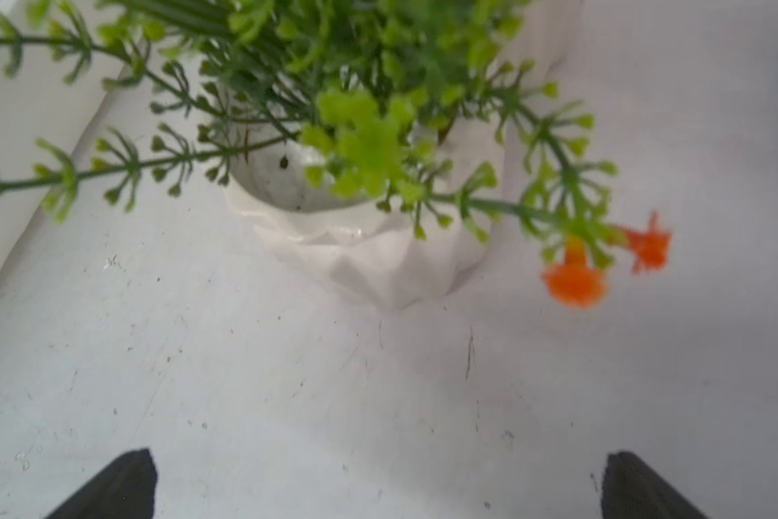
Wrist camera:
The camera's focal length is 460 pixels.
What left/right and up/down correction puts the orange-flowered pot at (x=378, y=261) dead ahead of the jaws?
0.000m left, 0.024m up.
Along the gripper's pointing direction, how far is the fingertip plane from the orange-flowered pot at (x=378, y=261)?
0.041m.
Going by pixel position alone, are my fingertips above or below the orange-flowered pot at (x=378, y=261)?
Below.
